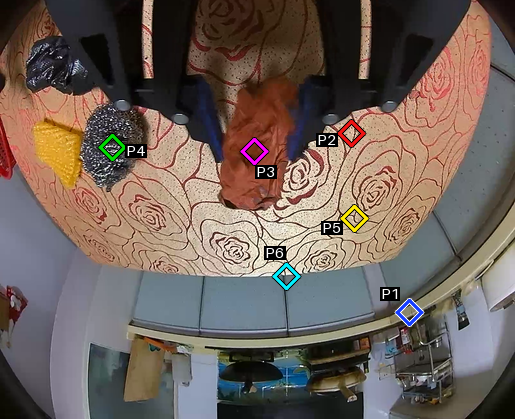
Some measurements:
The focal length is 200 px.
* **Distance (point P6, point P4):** 81.2 cm
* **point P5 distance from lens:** 22.5 cm
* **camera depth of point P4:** 10.6 cm
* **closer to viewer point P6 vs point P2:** Point P2
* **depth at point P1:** 44.6 cm
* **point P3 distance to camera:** 10.8 cm
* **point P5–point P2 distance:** 11.8 cm
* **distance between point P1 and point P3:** 73.5 cm
